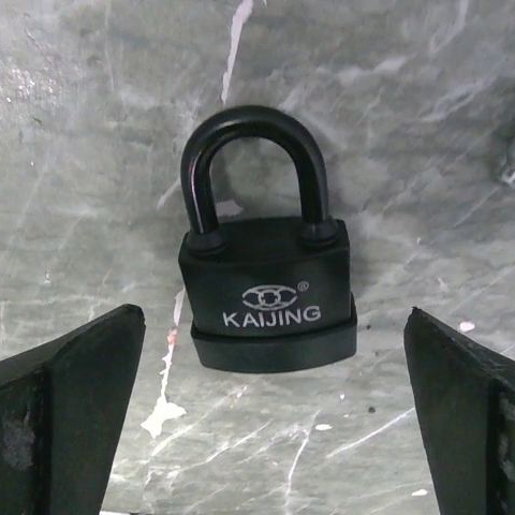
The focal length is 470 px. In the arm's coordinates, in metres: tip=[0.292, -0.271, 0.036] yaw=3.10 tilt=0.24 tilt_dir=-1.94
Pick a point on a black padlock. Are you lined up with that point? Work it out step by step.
Black padlock: at (263, 265)
Where the gripper would land: (272, 314)
Offset right in the picture ~ -0.002 m
Offset up in the picture ~ 0.021 m
Picture right, in the arm's axes = (cos(yaw), sin(yaw)) = (cos(3.10), sin(3.10)) = (-0.999, 0.042)
Picture up, in the arm's axes = (-sin(yaw), cos(yaw)) = (-0.042, -0.999)
Move = offset right * picture right + offset up * picture up = -0.002 * (-0.999, 0.042) + 0.021 * (-0.042, -0.999) = (0.001, -0.021) m
Goal = tip + move = (0.292, -0.271) + (0.001, -0.021) = (0.293, -0.292) m
Distance to move = sqrt(0.001**2 + (-0.021)**2) = 0.021 m
Lined up (within 0.02 m)? 0.021 >= 0.02, so no
